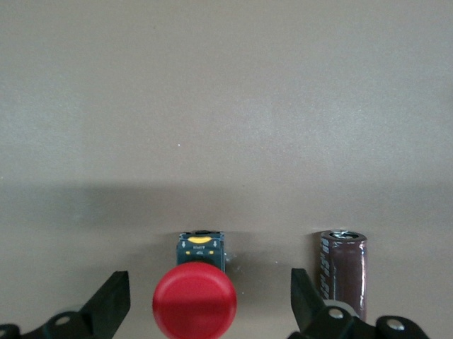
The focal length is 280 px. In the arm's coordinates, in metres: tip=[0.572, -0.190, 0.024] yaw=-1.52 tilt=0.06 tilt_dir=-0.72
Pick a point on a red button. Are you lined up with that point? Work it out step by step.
Red button: pixel (195, 300)
Where the gripper would land: (211, 276)
Offset right in the picture ≈ -0.006 m
Offset up in the picture ≈ 0.007 m (as if seen from straight overhead; perspective puts the point's pixel below the landing spot)
Picture right, in the arm's axes = (cos(yaw), sin(yaw)) = (cos(-1.52), sin(-1.52)) = (0.051, -0.999)
Picture up, in the arm's axes = (-sin(yaw), cos(yaw)) = (0.999, 0.051)
Move = offset right × picture right + offset up × picture up = -0.006 × (0.051, -0.999) + 0.007 × (0.999, 0.051) = (0.007, 0.006) m
Goal = tip + move = (0.572, -0.190) + (0.007, 0.006) = (0.579, -0.184) m
Length of the move = √(0.007² + 0.006²) = 0.009 m
Lined up (within 0.02 m)? 0.009 < 0.02, so yes
